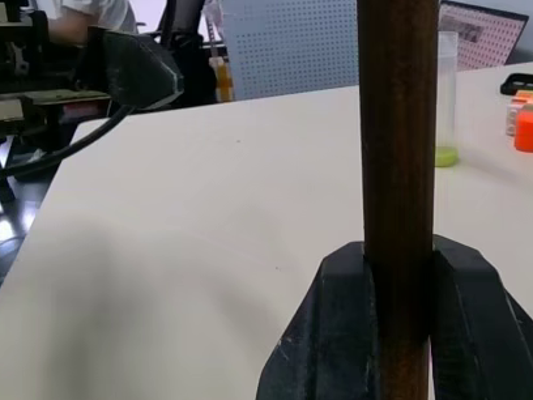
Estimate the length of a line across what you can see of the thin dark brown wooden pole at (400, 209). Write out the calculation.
Actual span ≈ 1.1 cm
Edge pixels: (363, 209), (433, 209)
Span in the image = 433 - 363 = 70 px
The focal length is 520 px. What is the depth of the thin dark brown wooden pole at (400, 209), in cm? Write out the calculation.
Distance = focal length · actual span / span in the image = 520 · 1.1 / 70 = 8.2 cm
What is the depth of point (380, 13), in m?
0.073
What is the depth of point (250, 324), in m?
0.290
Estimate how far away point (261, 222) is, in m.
0.397
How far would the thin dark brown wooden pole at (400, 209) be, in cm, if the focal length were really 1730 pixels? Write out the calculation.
Distance = focal length · actual span / span in the image = 1730 · 1.1 / 70 = 27.2 cm
